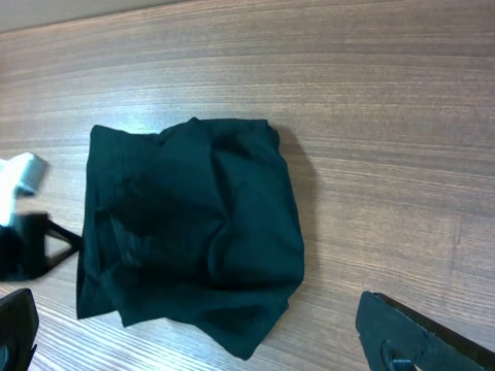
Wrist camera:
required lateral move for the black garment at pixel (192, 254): Left
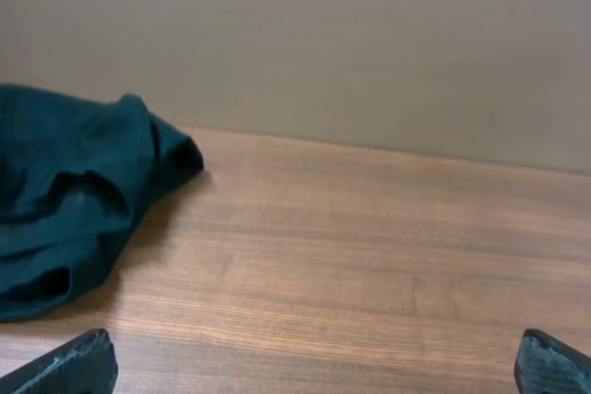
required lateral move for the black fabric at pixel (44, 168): Left
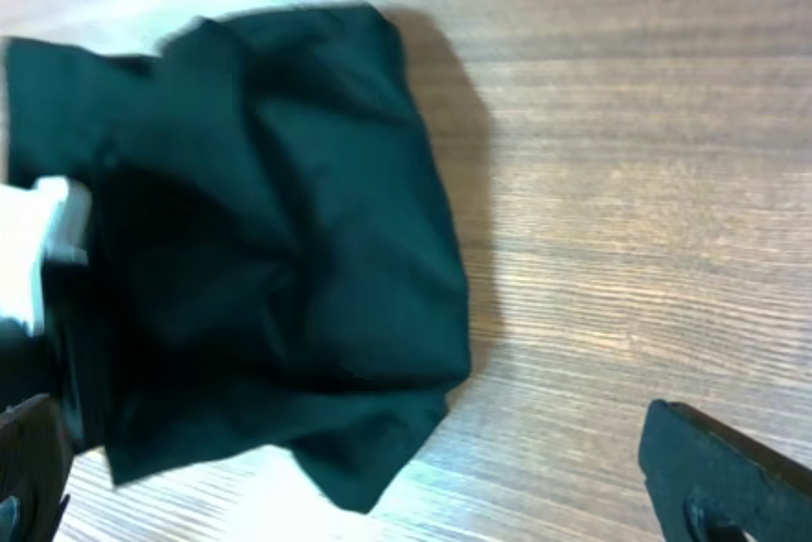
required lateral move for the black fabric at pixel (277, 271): Left
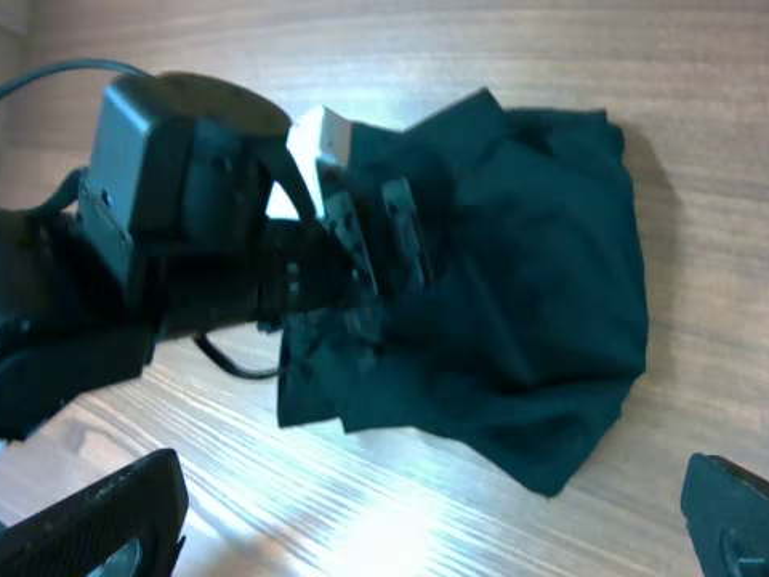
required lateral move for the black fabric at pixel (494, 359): Right
